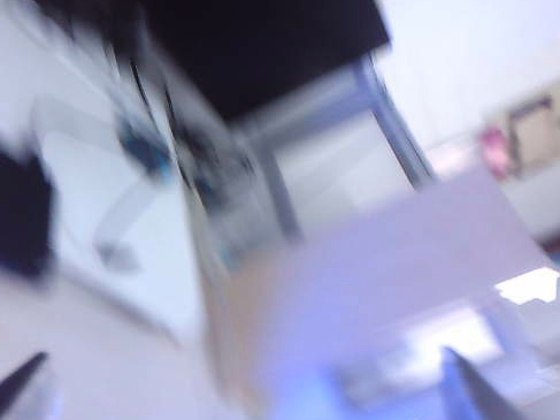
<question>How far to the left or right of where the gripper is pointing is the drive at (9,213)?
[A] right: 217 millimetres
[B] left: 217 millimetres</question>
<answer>[B] left: 217 millimetres</answer>
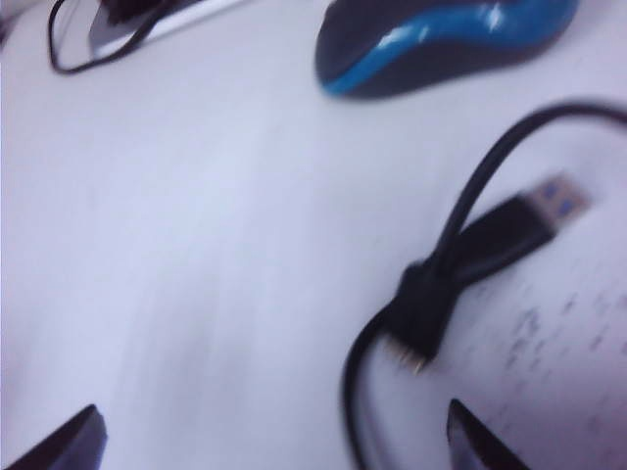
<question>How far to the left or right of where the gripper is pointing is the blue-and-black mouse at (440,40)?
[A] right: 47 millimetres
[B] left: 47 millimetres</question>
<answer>[A] right: 47 millimetres</answer>
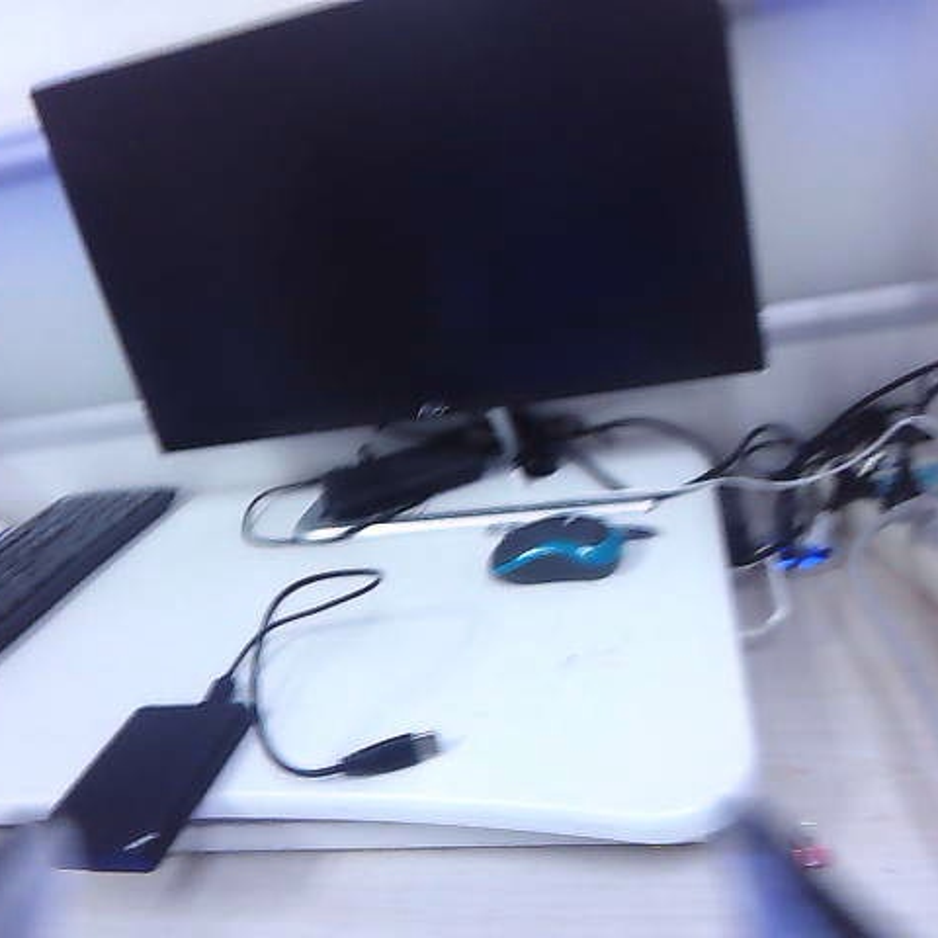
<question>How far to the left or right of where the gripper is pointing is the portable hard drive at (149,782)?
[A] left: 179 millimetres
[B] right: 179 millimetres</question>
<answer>[A] left: 179 millimetres</answer>
